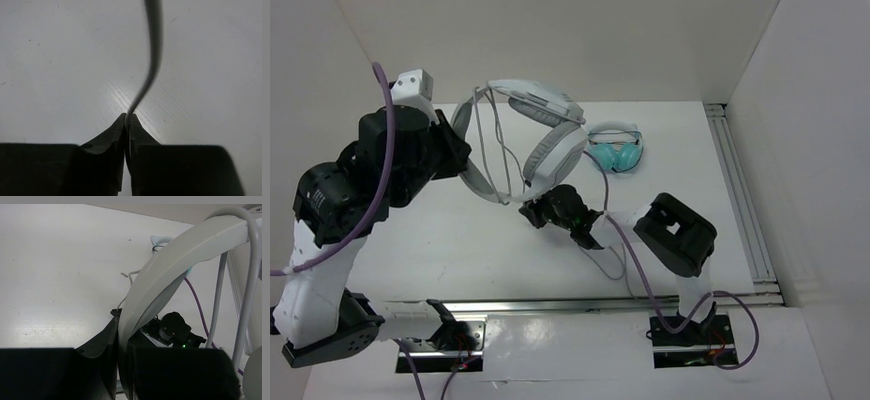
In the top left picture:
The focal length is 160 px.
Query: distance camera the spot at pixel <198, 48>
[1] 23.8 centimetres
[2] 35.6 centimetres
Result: 1
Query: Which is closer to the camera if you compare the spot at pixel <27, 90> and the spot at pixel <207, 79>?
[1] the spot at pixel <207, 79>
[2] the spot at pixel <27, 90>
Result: 1
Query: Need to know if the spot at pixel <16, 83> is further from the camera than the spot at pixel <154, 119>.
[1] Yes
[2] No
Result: 1
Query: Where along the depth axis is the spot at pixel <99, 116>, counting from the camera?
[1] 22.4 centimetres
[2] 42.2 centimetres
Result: 1
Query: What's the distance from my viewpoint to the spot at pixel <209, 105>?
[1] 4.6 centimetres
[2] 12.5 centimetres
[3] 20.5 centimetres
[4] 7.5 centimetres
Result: 3
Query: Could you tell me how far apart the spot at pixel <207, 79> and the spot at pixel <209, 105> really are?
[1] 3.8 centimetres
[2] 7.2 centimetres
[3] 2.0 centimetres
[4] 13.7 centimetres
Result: 1
